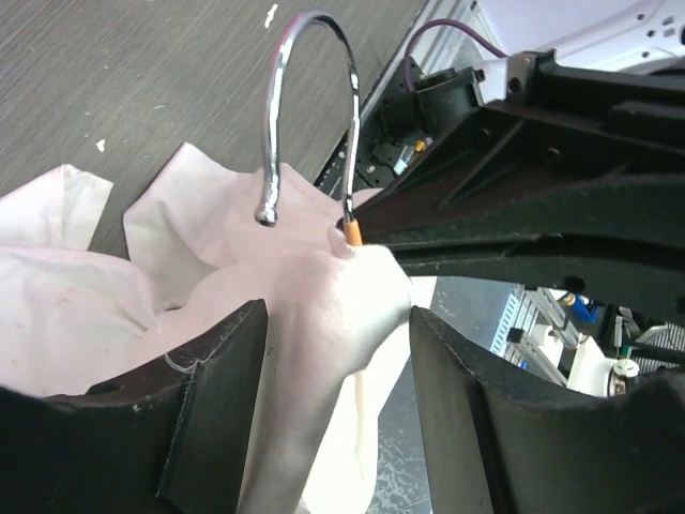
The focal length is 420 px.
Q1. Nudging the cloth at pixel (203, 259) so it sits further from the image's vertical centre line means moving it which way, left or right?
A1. Left.

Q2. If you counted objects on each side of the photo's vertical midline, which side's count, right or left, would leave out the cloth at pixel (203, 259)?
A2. Right.

